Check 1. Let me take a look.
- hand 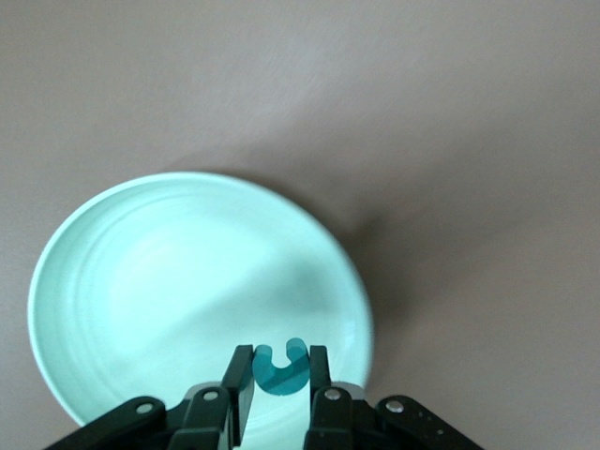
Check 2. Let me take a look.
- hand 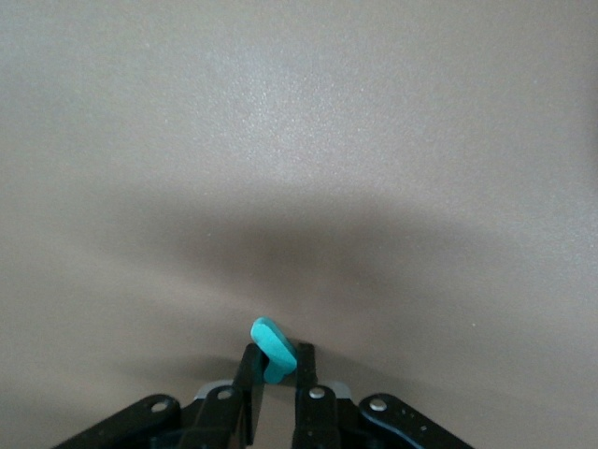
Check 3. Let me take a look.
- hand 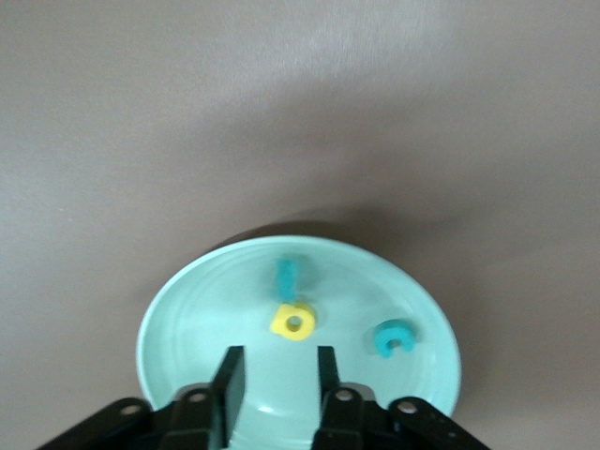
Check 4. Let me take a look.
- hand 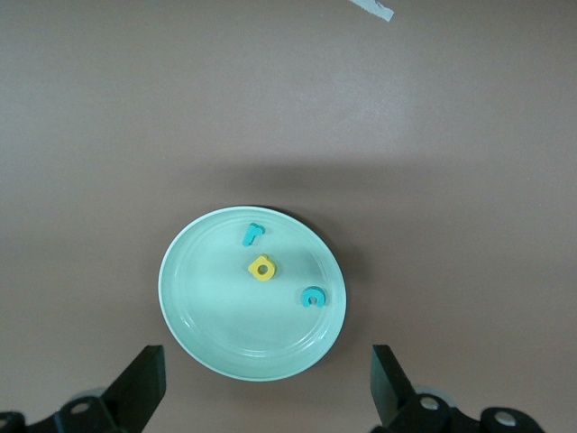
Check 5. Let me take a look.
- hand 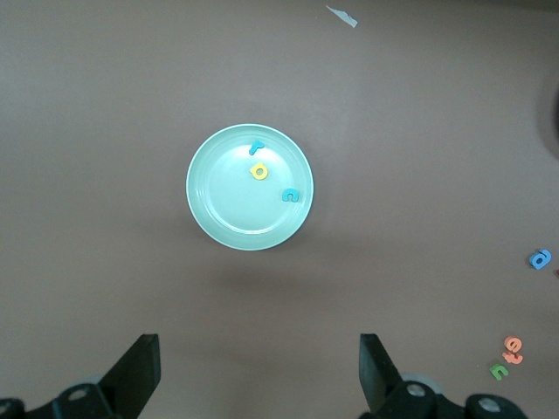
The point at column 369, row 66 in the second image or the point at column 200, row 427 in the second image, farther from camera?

Of the point at column 369, row 66 in the second image and the point at column 200, row 427 in the second image, the more distant from the viewpoint is the point at column 369, row 66 in the second image.

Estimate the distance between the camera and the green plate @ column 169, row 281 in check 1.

The green plate @ column 169, row 281 in check 1 has a depth from the camera of 22.6 cm.

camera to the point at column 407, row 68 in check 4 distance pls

By my estimate, the point at column 407, row 68 in check 4 is 32.1 cm from the camera.

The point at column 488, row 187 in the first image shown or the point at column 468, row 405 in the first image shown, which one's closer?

Of the point at column 468, row 405 in the first image shown and the point at column 488, row 187 in the first image shown, the one in front from the camera's view is the point at column 488, row 187 in the first image shown.

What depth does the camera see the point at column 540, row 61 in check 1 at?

The distance from the camera to the point at column 540, row 61 in check 1 is 19.3 cm.

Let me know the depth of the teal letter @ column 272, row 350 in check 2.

The teal letter @ column 272, row 350 in check 2 appears at a camera distance of 15.0 cm.

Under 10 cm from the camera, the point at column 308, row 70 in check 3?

No.

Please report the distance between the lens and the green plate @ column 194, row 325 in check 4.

The camera is separated from the green plate @ column 194, row 325 in check 4 by 39.3 cm.

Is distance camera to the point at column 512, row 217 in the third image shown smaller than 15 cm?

No.

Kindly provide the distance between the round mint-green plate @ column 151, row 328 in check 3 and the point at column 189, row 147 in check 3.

As the crow flies, the round mint-green plate @ column 151, row 328 in check 3 to the point at column 189, row 147 in check 3 is 11.1 cm.

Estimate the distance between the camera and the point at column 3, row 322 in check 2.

The point at column 3, row 322 in check 2 appears at a camera distance of 15.7 cm.

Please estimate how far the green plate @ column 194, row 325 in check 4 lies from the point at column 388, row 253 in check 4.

The real-world distance between the green plate @ column 194, row 325 in check 4 and the point at column 388, row 253 in check 4 is approximately 22.8 cm.

